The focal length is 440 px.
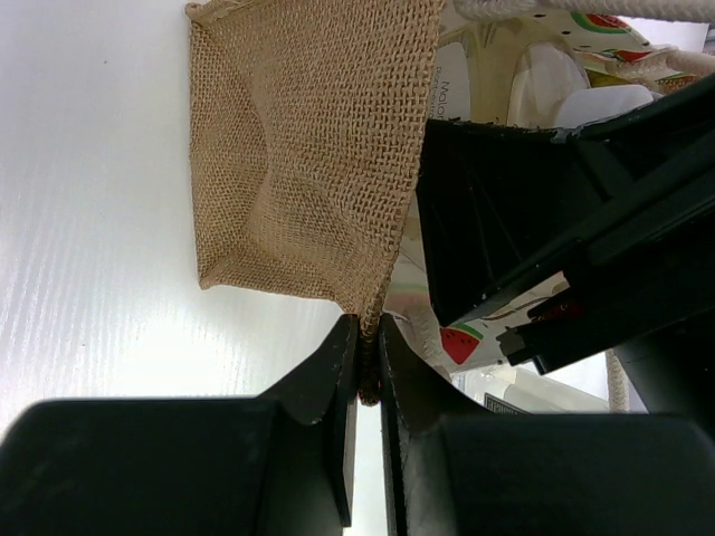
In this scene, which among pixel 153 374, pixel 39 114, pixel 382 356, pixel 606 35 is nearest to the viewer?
pixel 382 356

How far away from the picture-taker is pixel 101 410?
0.112 feet

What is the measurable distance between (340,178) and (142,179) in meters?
0.132

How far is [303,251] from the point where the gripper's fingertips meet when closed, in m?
0.035

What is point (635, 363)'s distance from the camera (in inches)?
4.59

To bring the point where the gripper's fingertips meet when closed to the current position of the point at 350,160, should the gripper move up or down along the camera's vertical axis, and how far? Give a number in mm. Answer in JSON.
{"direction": "up", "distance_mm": 50}

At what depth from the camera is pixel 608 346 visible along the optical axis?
0.107 meters

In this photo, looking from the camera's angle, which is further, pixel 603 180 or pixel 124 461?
pixel 603 180

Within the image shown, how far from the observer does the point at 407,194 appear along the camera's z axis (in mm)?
113

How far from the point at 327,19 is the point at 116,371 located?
193 mm

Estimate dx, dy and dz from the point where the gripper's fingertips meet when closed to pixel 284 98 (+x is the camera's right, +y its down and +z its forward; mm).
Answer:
(-29, -79, 5)

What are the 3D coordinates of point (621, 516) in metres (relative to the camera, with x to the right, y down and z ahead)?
(0.017, 0.016, 0.029)

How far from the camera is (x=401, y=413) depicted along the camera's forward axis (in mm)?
71

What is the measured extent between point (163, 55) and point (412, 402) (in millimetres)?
210

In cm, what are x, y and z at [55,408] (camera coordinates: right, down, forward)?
(-2.5, 1.1, 3.5)

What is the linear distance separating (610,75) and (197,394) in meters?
0.265

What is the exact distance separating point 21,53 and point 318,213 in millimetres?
148

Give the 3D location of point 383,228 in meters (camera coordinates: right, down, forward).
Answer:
(0.005, -0.011, 0.117)

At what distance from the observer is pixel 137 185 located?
0.691 ft

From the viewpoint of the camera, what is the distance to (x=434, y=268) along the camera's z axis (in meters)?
0.140

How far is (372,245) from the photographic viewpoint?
120 millimetres

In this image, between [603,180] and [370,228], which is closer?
[603,180]

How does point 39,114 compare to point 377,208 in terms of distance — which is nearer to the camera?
point 377,208

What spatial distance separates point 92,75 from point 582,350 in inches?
8.73

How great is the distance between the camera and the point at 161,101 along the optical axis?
0.690ft

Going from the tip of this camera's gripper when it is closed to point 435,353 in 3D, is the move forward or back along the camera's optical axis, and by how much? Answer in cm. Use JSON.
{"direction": "forward", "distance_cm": 2.0}

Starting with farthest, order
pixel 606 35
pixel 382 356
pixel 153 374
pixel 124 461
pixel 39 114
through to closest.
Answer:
pixel 153 374, pixel 39 114, pixel 606 35, pixel 382 356, pixel 124 461
